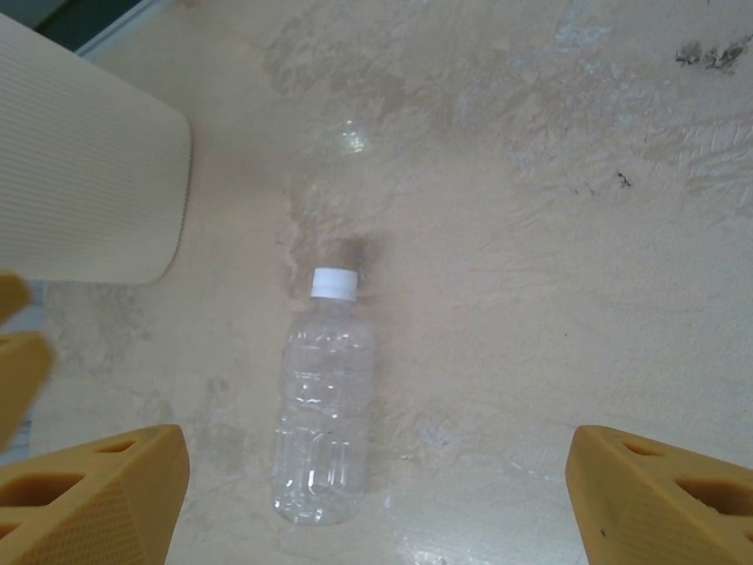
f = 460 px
Operator: gap between jaw tips and the bottle at [322, 411]?
Robot: 8.4 inches.
